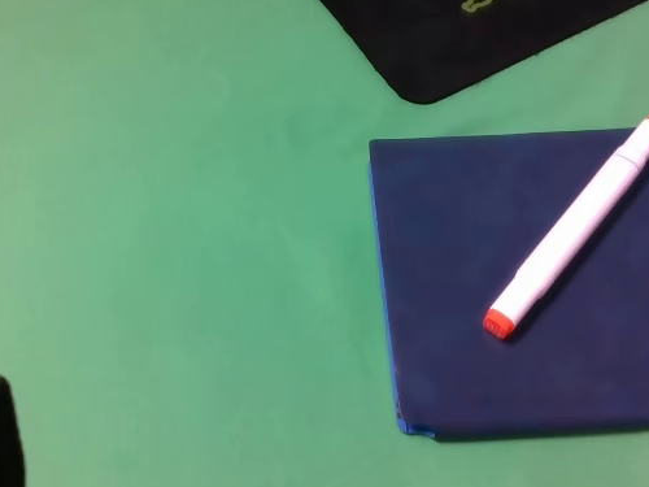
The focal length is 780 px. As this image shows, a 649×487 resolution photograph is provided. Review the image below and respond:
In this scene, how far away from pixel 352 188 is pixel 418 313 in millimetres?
86

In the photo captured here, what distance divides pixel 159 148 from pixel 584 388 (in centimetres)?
25.4

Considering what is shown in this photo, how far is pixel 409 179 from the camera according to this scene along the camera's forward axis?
0.414 metres

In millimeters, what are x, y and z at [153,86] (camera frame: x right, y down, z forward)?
(-101, -93, 464)

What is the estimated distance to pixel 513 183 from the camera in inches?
16.23

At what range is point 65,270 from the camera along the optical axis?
402mm

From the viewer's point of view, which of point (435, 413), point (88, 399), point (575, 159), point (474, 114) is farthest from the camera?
point (474, 114)

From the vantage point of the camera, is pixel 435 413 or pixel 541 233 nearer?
pixel 435 413

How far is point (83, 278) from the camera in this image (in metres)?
0.400

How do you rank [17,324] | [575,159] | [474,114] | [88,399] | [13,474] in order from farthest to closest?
1. [474,114]
2. [575,159]
3. [17,324]
4. [88,399]
5. [13,474]

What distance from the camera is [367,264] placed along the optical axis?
0.403 m

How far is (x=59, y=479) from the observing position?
0.339ft

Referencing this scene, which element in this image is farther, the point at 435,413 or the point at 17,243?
the point at 17,243

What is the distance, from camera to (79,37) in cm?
48.4

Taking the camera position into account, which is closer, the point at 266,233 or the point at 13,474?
the point at 13,474

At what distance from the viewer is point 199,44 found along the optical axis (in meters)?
0.482

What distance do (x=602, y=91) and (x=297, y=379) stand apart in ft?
0.818

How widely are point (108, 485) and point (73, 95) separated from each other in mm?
231

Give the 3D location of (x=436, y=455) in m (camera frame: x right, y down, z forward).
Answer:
(0.050, 0.094, 0.354)

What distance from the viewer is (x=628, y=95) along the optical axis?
0.461m

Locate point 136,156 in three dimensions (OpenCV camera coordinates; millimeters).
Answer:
(-105, -49, 438)

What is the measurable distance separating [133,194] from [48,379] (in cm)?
10.9

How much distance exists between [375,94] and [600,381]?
361mm
